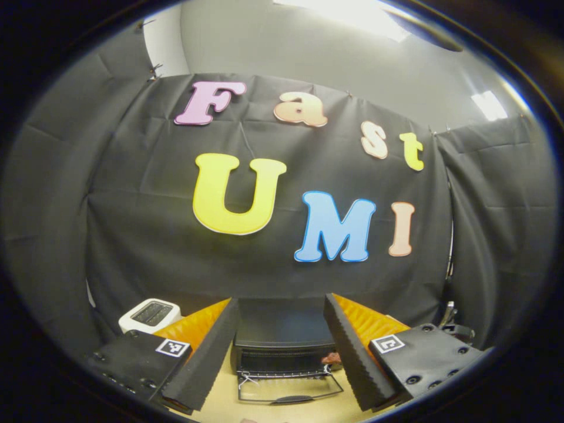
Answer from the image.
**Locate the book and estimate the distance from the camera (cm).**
not found

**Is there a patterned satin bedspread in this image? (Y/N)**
N

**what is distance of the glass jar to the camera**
not in frame

